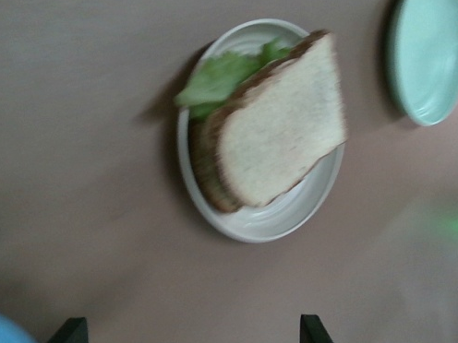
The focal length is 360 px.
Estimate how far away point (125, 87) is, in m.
0.272
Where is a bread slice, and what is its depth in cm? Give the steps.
Position in the image: (281, 123)
Edge pixels: (200, 186), (339, 82)
Size in pixels = √((339 − 200)² + (186 − 82)²) = 174 px
Actual size ≈ 15.2 cm
Depth = focal length × actual size ÷ size in pixels = 360 × 15.2 ÷ 174 = 31.4 cm
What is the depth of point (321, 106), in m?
0.314
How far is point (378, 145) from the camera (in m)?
0.483
